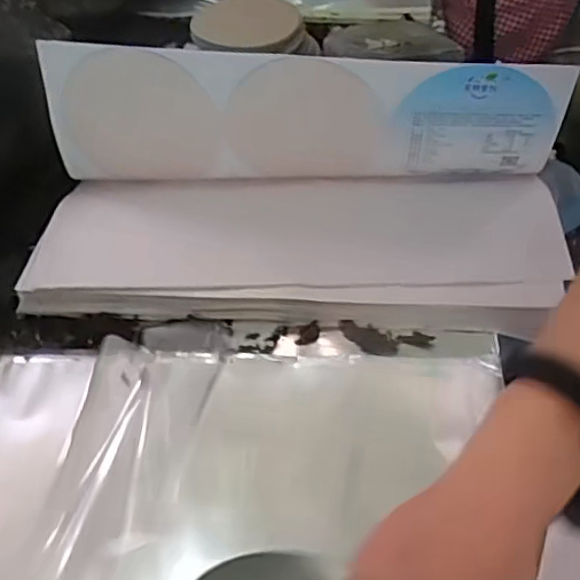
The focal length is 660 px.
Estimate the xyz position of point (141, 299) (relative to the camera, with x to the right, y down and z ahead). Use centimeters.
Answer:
(-13.4, 0.8, 61.7)

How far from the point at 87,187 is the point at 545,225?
0.480 metres

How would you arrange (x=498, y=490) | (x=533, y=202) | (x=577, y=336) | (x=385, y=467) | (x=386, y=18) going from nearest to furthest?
(x=498, y=490)
(x=577, y=336)
(x=385, y=467)
(x=533, y=202)
(x=386, y=18)

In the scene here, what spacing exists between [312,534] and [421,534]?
202 mm

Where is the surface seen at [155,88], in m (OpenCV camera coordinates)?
(-0.128, -0.195, 0.635)

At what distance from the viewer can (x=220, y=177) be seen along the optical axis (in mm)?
710

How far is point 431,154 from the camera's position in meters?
0.656

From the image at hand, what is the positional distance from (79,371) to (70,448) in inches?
2.58

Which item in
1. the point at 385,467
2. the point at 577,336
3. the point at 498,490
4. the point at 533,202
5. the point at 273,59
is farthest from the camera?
the point at 533,202

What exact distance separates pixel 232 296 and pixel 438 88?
0.881 ft

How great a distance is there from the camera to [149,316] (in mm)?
625

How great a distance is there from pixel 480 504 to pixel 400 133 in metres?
0.407

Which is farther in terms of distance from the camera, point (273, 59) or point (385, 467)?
point (273, 59)

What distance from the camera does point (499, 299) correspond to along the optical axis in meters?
0.582

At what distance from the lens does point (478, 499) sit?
1.056 feet

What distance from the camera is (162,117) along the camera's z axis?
0.660 metres

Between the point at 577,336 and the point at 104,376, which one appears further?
the point at 104,376

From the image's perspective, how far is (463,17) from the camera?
3.383 ft

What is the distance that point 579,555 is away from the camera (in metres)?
0.371

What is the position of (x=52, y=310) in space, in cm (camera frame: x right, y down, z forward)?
(-21.8, 1.7, 63.2)

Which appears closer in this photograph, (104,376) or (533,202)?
(104,376)

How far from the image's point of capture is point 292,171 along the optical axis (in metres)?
0.697

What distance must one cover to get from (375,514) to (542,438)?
0.731 feet
